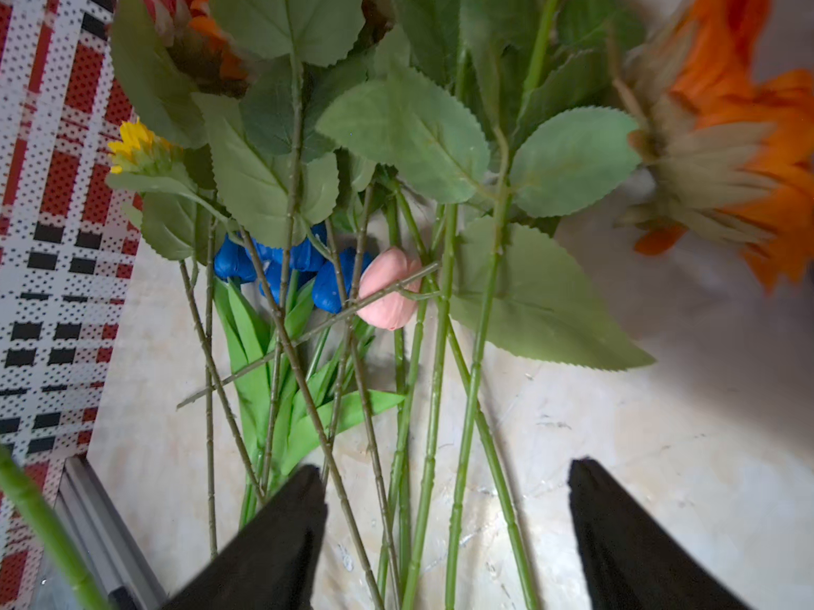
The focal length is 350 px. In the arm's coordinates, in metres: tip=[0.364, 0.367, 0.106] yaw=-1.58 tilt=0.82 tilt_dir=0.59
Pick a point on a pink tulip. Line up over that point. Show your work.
Pink tulip: at (388, 311)
Where the gripper would land: (544, 432)
Gap right in the picture ≈ -0.075 m
Gap up in the picture ≈ 0.056 m
Picture right, in the arm's axes = (cos(yaw), sin(yaw)) = (cos(-1.58), sin(-1.58)) = (-0.009, -1.000)
Picture up, in the arm's axes = (-sin(yaw), cos(yaw)) = (1.000, -0.009)
Move = gap right · picture right + gap up · picture up = -0.075 · (-0.009, -1.000) + 0.056 · (1.000, -0.009) = (0.057, 0.074) m
Goal = tip + move = (0.364, 0.367) + (0.057, 0.074) = (0.421, 0.441) m
Distance to move = √(0.057² + 0.074²) = 0.093 m
Lined up to begin with (within 0.02 m)? 0.093 ≥ 0.02, so no
